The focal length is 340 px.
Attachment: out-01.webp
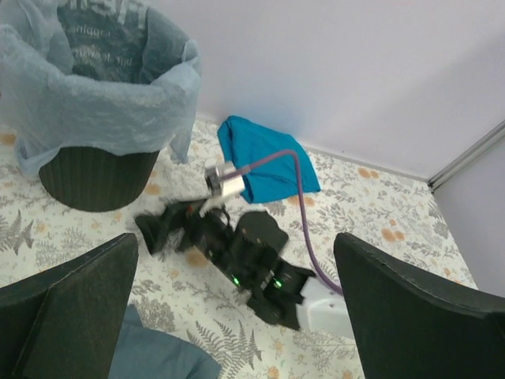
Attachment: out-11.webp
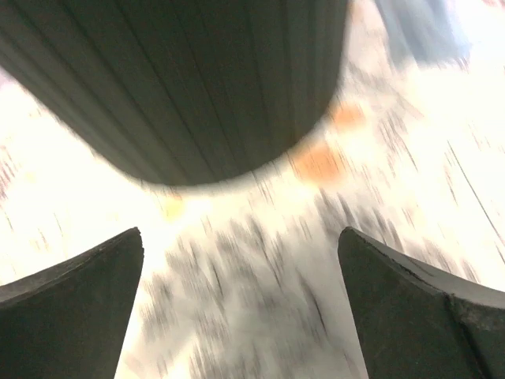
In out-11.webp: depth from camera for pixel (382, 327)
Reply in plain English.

Pixel (382, 327) has a depth from the camera of 104mm.

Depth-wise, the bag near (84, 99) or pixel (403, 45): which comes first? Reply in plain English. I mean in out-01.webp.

The bag near (84, 99) and pixel (403, 45) differ in depth, and the closer of them is the bag near (84, 99).

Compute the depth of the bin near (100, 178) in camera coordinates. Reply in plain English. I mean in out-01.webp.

The camera sees the bin near (100, 178) at a depth of 490mm.

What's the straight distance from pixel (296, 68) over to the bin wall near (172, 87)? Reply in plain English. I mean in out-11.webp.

Going straight from pixel (296, 68) to the bin wall near (172, 87) covers 58mm.

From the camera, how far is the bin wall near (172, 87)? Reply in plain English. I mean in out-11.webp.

From the lens, the bin wall near (172, 87) is about 131mm away.

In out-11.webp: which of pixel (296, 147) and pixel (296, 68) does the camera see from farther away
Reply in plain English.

Out of pixel (296, 147) and pixel (296, 68), the one further from the camera is pixel (296, 147).

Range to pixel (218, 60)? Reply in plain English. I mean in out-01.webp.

The distance between the lens and pixel (218, 60) is 730mm.

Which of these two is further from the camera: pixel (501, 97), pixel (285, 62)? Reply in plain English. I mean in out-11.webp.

Of pixel (501, 97) and pixel (285, 62), the more distant from the viewpoint is pixel (501, 97).

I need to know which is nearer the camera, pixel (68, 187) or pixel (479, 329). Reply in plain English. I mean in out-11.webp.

Of pixel (479, 329) and pixel (68, 187), the one nearer the lens is pixel (479, 329).

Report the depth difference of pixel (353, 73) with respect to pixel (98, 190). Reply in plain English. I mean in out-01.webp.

The camera's distance to pixel (353, 73) is greater than its distance to pixel (98, 190) by 266mm.

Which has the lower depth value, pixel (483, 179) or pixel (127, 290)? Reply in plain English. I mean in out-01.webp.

Of the two, pixel (483, 179) and pixel (127, 290), the one nearest the camera is pixel (127, 290).

